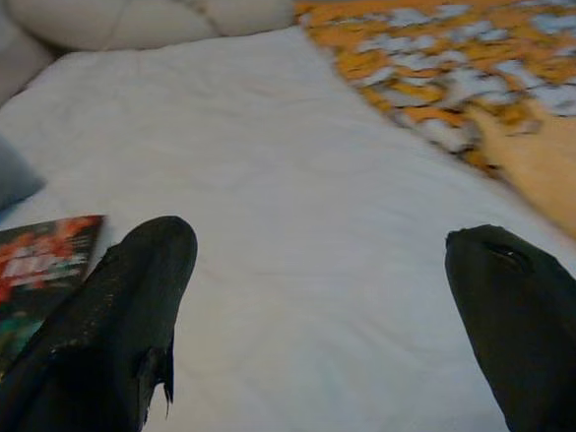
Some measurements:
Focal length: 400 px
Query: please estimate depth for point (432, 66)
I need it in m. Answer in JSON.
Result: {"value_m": 0.81}
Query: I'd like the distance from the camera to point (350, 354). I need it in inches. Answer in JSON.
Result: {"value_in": 13}
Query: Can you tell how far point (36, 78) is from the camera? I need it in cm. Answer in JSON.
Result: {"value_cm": 92}
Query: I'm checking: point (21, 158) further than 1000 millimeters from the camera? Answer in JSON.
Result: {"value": false}
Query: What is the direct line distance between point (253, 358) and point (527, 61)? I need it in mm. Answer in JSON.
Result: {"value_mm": 832}
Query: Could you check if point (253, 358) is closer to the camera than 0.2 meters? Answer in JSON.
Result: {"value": false}
